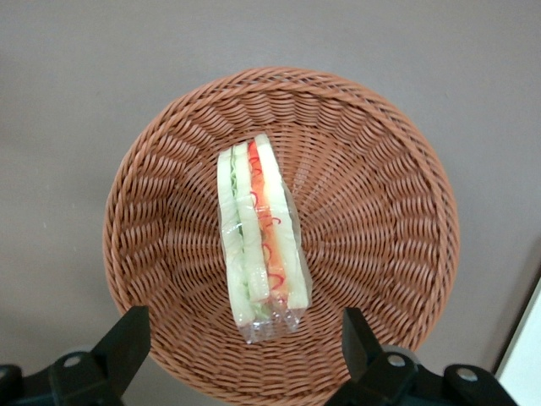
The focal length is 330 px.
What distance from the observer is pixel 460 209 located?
318 mm

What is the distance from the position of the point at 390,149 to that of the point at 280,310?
15.8cm

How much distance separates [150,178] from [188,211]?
47 millimetres

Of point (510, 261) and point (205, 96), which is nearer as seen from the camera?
point (205, 96)

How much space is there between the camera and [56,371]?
9.9 cm

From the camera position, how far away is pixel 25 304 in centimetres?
33.5

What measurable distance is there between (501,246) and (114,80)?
1.328 feet

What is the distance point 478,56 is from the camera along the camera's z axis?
0.966 ft

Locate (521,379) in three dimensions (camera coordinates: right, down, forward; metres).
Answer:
(0.262, 0.182, 0.346)

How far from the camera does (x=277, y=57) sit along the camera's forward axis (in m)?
0.295

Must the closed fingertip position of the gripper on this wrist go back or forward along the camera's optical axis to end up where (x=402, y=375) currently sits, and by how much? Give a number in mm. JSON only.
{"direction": "back", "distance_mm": 67}

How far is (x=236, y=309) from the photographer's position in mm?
196

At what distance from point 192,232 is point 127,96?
0.139m

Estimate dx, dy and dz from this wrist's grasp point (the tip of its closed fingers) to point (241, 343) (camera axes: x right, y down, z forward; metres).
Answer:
(-0.019, 0.082, 0.160)

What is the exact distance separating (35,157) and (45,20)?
0.401 feet

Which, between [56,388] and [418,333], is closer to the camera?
[56,388]

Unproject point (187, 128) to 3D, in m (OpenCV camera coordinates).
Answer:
(-0.068, -0.062, 0.261)

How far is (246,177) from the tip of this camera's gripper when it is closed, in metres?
0.107

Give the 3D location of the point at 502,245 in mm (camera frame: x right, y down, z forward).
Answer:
(229, 38, 324)

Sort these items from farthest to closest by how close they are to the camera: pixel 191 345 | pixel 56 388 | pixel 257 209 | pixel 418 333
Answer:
pixel 191 345, pixel 418 333, pixel 257 209, pixel 56 388

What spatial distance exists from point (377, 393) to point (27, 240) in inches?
14.24

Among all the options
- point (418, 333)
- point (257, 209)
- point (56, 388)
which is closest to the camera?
point (56, 388)

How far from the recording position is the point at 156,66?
29.6 centimetres

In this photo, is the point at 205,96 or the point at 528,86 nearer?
the point at 205,96

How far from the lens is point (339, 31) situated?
29.1 cm

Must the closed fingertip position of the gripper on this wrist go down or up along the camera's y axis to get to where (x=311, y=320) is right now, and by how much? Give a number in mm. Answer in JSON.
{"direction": "down", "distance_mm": 58}

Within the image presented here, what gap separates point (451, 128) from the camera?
30.5cm
